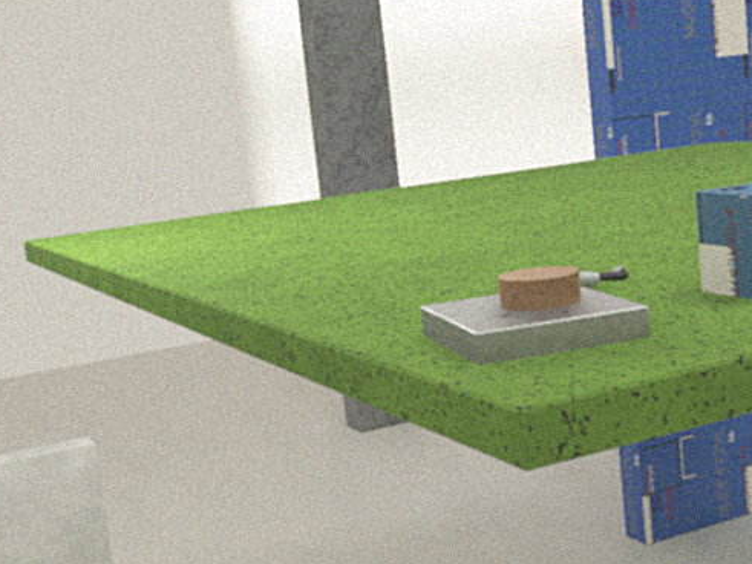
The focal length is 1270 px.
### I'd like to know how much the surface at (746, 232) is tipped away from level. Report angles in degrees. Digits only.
90

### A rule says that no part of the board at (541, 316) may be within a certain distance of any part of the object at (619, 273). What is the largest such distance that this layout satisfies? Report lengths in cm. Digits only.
10.5

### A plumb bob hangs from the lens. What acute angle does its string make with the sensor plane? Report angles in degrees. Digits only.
8

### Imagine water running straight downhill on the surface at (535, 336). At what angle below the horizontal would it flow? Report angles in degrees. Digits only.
90

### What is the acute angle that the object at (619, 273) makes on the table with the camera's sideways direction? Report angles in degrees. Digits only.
69

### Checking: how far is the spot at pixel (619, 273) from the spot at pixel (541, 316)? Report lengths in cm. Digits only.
22.0

